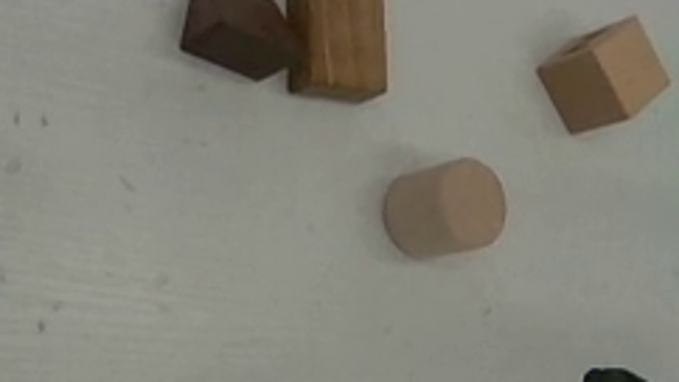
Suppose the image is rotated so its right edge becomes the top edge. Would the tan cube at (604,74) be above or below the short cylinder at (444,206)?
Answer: above
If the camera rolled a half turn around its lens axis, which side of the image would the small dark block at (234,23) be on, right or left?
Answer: right
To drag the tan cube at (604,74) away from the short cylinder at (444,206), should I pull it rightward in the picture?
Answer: yes
